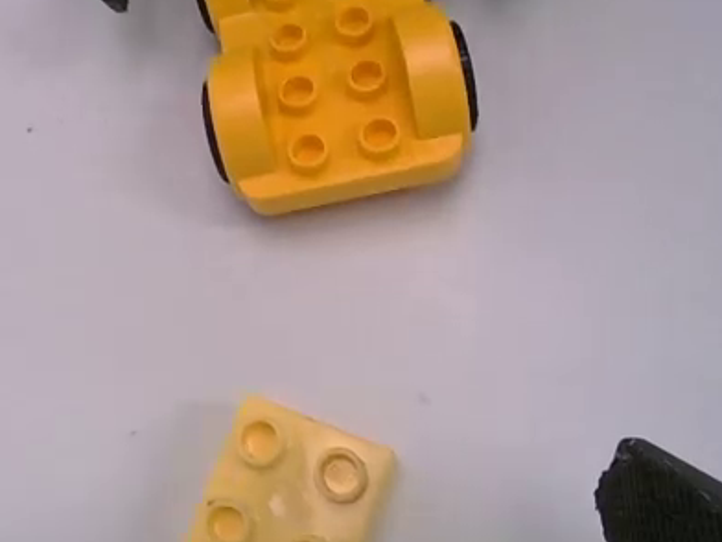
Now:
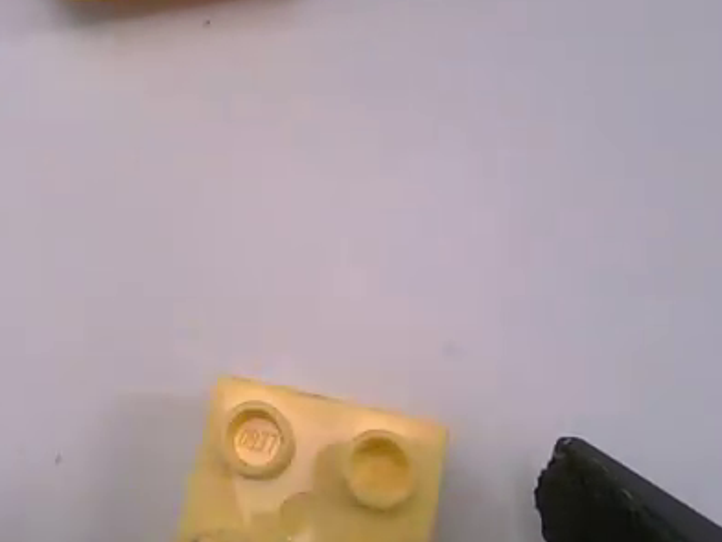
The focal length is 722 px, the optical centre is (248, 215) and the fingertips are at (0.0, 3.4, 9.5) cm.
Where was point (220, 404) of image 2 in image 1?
[241, 416]
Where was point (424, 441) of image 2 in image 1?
[374, 458]
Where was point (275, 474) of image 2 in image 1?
[269, 466]
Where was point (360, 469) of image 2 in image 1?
[326, 471]
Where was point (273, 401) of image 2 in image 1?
[276, 418]
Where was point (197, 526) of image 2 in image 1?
[214, 492]
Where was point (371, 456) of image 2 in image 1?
[335, 463]
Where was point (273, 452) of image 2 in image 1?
[270, 452]
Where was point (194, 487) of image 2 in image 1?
[215, 467]
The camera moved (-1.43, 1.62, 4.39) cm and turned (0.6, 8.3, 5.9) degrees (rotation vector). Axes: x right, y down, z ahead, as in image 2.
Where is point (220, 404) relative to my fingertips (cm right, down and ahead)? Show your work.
In image 1: (241, 416)
Lens distortion: small
With the camera's turn undone = (241, 416) rotated by (-0.6, -8.3, -5.9) degrees = (157, 431)
Shift in x = 157 - 220 = -63 px
Pixels from centre = 157 - 248 = -91 px
Depth = (focal length * move right - pixels from centre * move ahead) / shift = (722 * (-1.43) - (-91) * 4.39) / (-63) = (-1032.46 - (-399.49)) / (-63) = -632.97 / (-63) = 10.0 cm
Right of the camera = (x - centre x) * depth / focal length = (220 - 248) * 10.0 / 722 = -0.4 cm
Down from the camera = (y - centre y) * depth / focal length = (404 - 215) * 10.0 / 722 = 2.6 cm
Offset = (right, down, depth) - fingertips = (-0.4, 2.6, 10.0) - (0.0, 3.4, 9.5) = (-0.4, -0.8, 0.5) cm
Between the fingers? maybe
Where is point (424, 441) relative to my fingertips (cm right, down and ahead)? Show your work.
In image 1: (374, 458)
Lens distortion: small
With the camera's turn undone = (374, 458) rotated by (-0.6, -8.3, -5.9) degrees = (293, 454)
Shift in x = 293 - 424 = -131 px
Pixels from centre = 293 - 248 = 45 px
Depth = (focal length * move right - pixels from centre * move ahead) / shift = (722 * (-1.43) - 45 * 4.39) / (-131) = (-1032.46 - 197.55) / (-131) = -1230.01 / (-131) = 9.4 cm
Right of the camera = (x - centre x) * depth / focal length = (424 - 248) * 9.4 / 722 = 2.3 cm
Down from the camera = (y - centre y) * depth / focal length = (441 - 215) * 9.4 / 722 = 2.9 cm
Offset = (right, down, depth) - fingertips = (2.3, 2.9, 9.4) - (0.0, 3.4, 9.5) = (2.3, -0.5, -0.1) cm
Between the fingers? maybe
